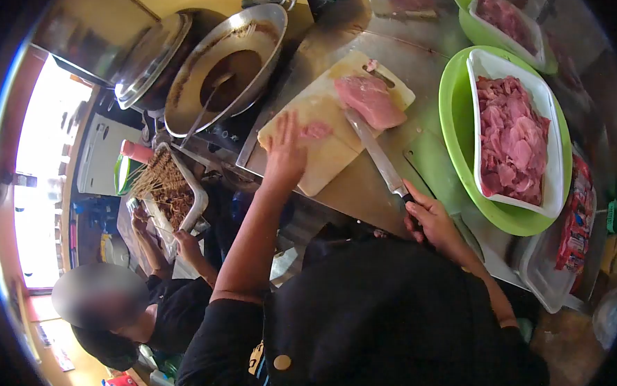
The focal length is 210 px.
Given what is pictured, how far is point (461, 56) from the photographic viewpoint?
10.30 inches

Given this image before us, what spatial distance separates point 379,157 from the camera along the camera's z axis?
0.375 metres

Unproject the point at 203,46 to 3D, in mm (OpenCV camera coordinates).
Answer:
(-379, -513, 553)

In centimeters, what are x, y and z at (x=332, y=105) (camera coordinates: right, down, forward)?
(4.9, -18.9, 43.1)

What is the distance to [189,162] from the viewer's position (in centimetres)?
74.0

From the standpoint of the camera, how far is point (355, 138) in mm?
414

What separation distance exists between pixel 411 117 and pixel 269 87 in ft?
1.311

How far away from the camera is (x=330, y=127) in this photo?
0.427 meters

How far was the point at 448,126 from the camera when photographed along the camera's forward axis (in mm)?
262

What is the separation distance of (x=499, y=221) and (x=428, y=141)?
0.800ft

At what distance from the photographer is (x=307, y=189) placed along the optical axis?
43.3cm

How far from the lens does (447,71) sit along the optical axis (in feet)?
0.863

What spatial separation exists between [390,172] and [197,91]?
0.642 m

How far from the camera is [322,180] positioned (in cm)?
42.6

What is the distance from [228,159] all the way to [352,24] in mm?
581

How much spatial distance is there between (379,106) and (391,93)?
0.054 m

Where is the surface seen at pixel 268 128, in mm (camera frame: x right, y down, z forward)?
(-86, -136, 435)
